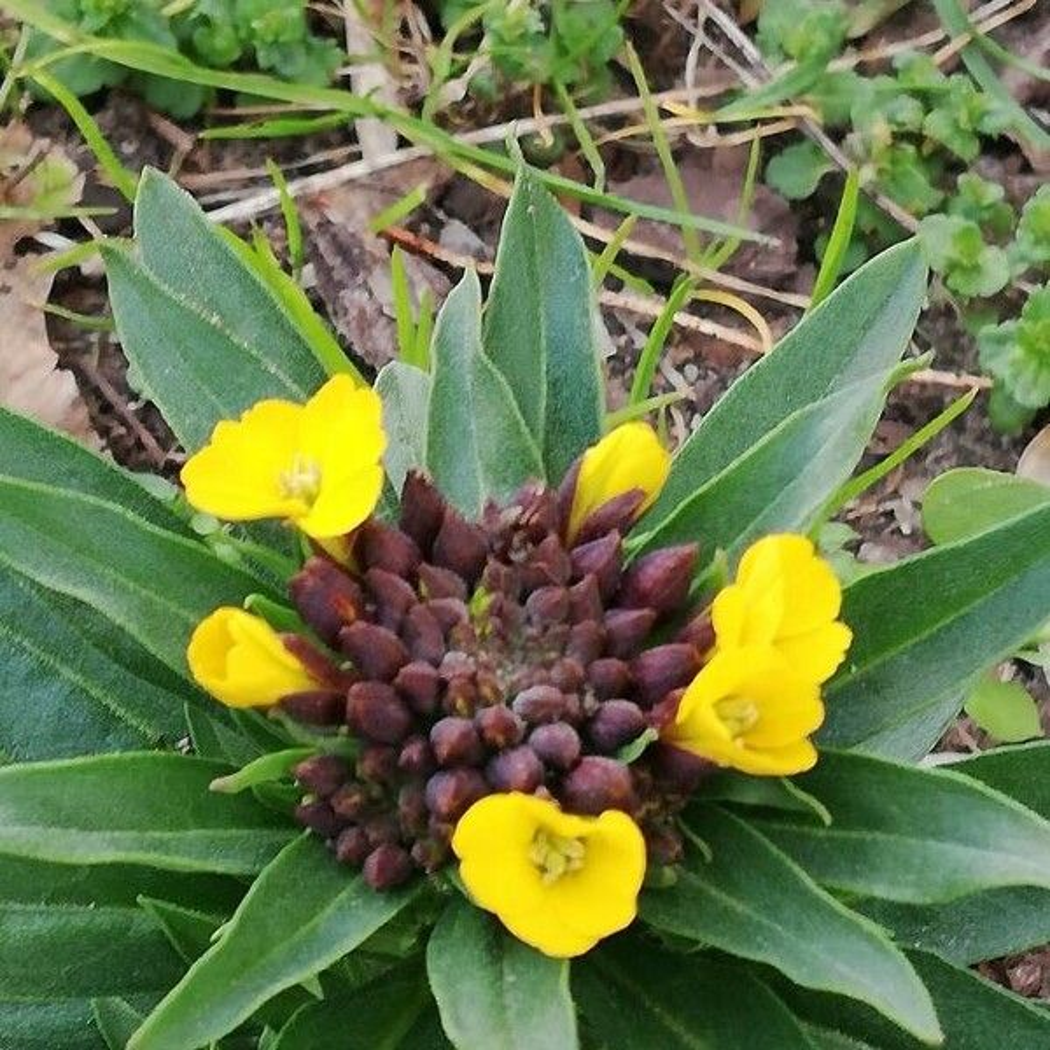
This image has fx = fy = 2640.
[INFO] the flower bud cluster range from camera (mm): 258
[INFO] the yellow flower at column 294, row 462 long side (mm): 20
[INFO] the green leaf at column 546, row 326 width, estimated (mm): 13
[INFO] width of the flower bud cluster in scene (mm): 43
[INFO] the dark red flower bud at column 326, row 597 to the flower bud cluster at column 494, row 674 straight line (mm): 18
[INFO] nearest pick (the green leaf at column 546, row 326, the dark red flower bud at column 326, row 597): dark red flower bud
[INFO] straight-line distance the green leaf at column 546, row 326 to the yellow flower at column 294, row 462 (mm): 53
